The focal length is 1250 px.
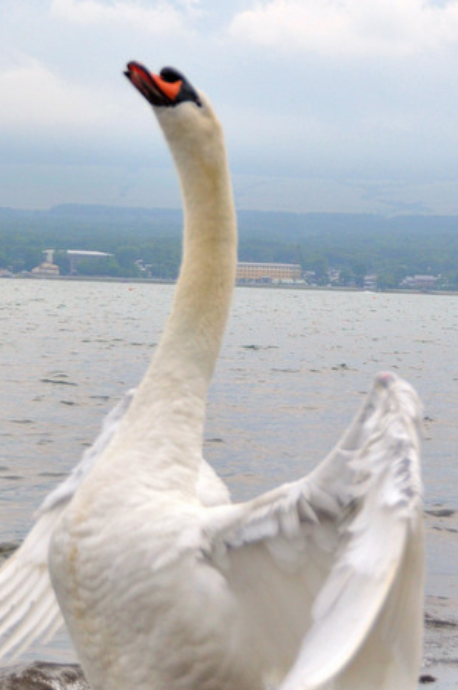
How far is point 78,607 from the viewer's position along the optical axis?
466cm

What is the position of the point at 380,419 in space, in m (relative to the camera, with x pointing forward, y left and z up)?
(4.09, -0.50, -0.24)

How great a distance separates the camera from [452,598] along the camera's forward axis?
12021mm

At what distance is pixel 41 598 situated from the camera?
244 inches

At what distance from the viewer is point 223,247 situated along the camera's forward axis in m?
5.43

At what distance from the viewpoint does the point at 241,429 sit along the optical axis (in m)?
22.7

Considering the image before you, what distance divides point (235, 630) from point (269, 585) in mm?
203

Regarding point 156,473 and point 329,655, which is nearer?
point 329,655

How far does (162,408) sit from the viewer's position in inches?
198

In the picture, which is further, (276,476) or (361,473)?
(276,476)

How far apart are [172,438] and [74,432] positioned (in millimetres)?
17431

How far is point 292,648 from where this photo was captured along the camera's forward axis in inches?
182

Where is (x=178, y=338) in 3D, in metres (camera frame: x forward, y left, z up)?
(5.20, 0.21, 0.03)

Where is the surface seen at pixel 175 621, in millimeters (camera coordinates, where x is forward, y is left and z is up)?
(4458, 179, -946)

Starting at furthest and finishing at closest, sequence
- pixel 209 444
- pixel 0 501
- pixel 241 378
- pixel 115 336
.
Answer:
pixel 115 336
pixel 241 378
pixel 209 444
pixel 0 501

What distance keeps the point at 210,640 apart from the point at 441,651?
20.8ft

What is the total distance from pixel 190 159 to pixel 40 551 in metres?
2.02

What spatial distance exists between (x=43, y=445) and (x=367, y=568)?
17006 millimetres

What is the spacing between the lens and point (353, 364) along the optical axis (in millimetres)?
38842

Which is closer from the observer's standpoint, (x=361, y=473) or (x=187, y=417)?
(x=361, y=473)

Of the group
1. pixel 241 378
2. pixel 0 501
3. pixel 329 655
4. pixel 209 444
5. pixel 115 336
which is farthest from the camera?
pixel 115 336

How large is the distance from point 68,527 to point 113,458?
31cm

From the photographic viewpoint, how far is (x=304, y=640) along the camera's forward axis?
421 centimetres
